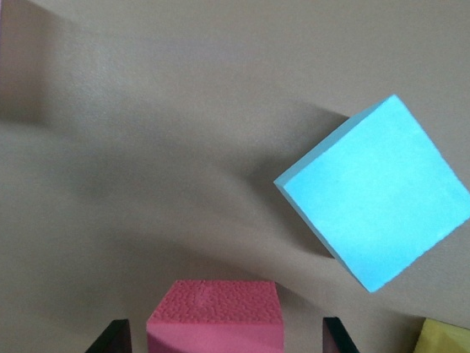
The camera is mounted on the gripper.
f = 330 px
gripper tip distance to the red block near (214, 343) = 2.6 cm
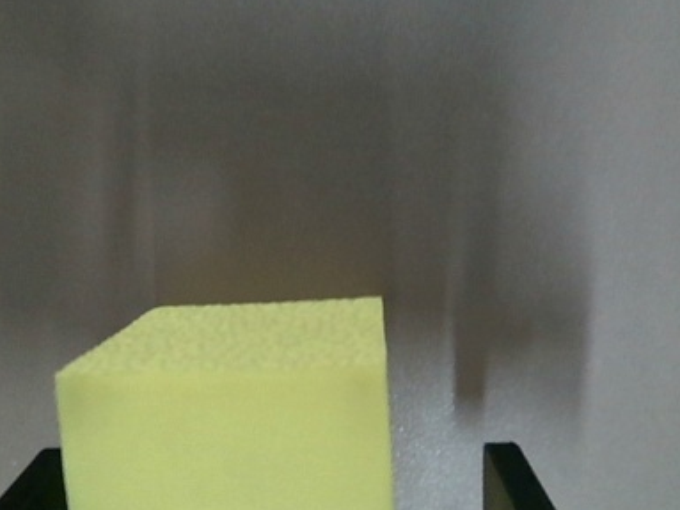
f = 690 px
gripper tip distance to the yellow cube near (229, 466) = 5.0 cm
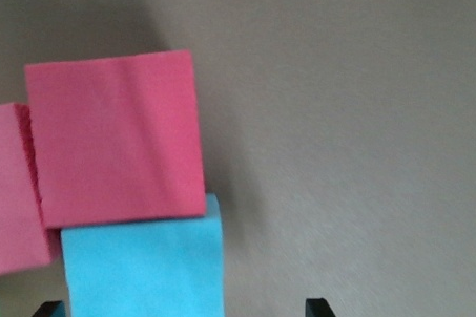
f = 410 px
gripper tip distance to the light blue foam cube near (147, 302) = 2.1 cm
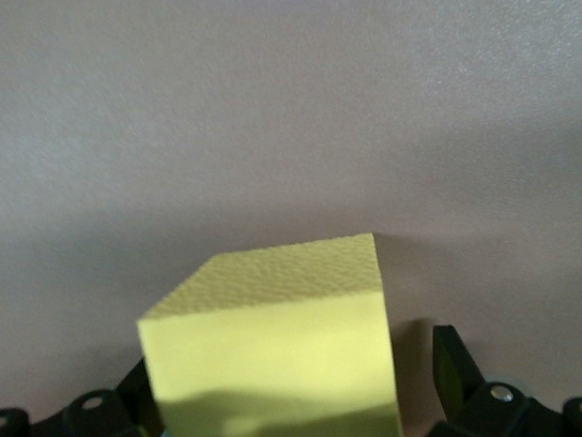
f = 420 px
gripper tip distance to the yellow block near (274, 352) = 7.1 cm
